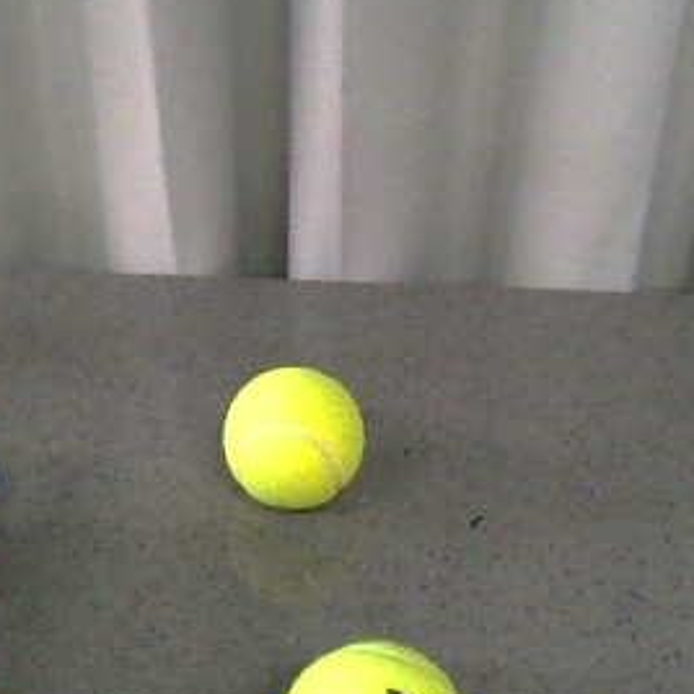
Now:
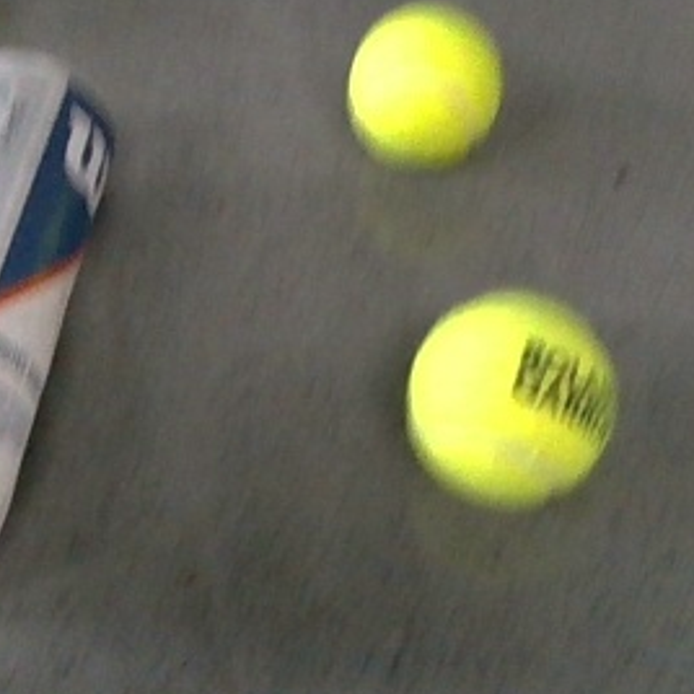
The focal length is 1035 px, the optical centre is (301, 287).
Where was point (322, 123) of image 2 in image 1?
[197, 467]
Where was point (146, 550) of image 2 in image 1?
out of view
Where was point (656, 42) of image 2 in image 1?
[502, 397]
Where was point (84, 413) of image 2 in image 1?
out of view
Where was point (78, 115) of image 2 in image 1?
out of view
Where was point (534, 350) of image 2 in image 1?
out of view
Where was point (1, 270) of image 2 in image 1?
out of view
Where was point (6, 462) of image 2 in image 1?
out of view
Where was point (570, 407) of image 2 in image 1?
out of view
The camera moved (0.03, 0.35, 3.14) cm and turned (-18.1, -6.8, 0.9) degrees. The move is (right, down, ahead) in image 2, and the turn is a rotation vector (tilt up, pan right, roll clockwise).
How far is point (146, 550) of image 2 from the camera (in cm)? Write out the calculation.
Same point in image 1: out of view, so can't triangulate
Depth ~ 35.7 cm
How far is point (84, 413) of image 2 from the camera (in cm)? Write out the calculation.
Same point in image 1: out of view, so can't triangulate
Depth ~ 39.7 cm
